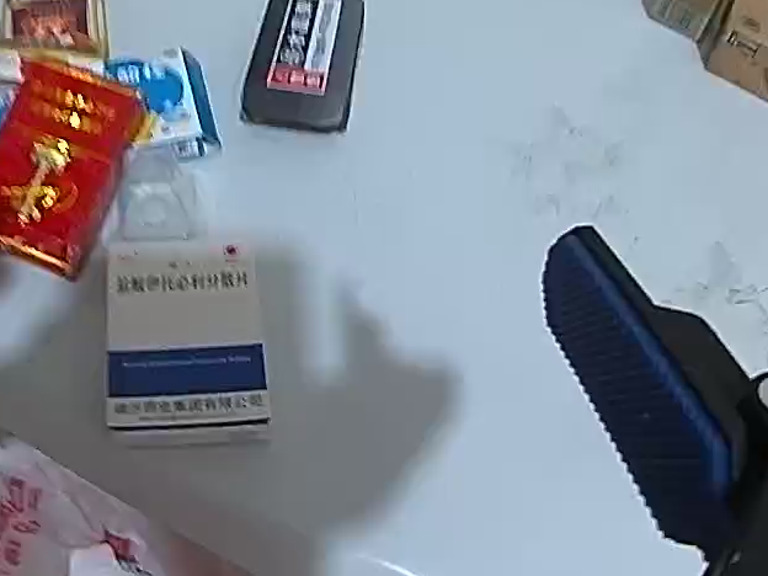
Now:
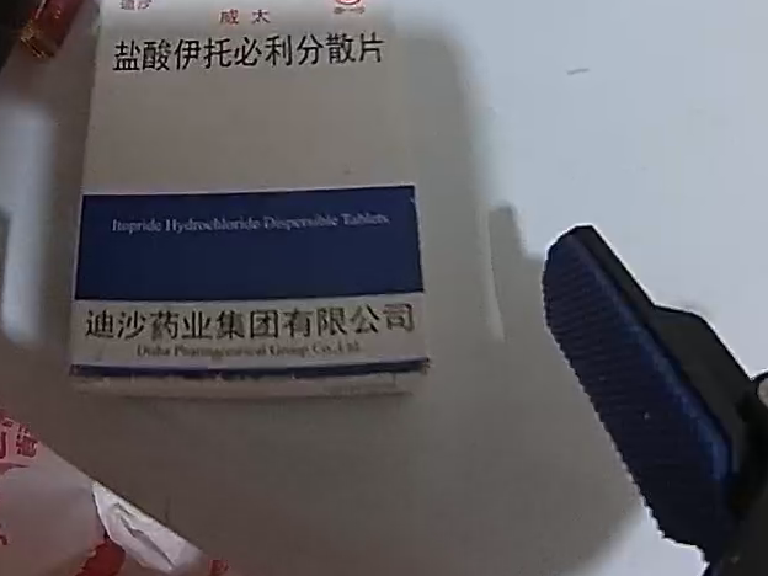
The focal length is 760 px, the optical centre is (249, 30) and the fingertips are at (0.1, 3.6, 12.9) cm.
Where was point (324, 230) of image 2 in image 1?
[220, 364]
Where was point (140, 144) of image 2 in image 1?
[132, 327]
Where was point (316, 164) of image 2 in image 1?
[216, 336]
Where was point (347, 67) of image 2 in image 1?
[231, 289]
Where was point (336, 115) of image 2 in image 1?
[225, 314]
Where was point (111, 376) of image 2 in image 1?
[127, 429]
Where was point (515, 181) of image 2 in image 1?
[321, 342]
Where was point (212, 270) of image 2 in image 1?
[169, 382]
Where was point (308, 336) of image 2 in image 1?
[215, 409]
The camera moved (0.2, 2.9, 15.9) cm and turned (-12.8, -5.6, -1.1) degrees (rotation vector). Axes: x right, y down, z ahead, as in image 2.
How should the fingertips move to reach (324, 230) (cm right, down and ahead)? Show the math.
Match in image 1: (220, 364)
Lens distortion: too large to triangulate
Estimated depth: about 12.6 cm
Right of the camera = (x - centre x) * depth / focal length = (324 - 249) * 12.6 / 760 = 1.2 cm
Down from the camera = (y - centre y) * depth / focal length = (230 - 30) * 12.6 / 760 = 3.3 cm
Offset = (right, down, depth) - fingertips = (1.2, 3.3, 12.6) - (0.1, 3.6, 12.9) = (1.1, -0.3, -0.3) cm
Between the fingers? yes
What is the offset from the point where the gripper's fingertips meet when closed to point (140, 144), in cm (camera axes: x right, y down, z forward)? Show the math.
Match in image 1: (132, 327)
Lens distortion: too large to triangulate
Estimated depth: about 13.7 cm
Right of the camera = (x - centre x) * depth / focal length = (140 - 249) * 13.7 / 760 = -2.0 cm
Down from the camera = (y - centre y) * depth / focal length = (144 - 30) * 13.7 / 760 = 2.1 cm
Offset = (right, down, depth) - fingertips = (-2.0, 2.1, 13.7) - (0.1, 3.6, 12.9) = (-2.1, -1.5, 0.8) cm
Between the fingers? maybe
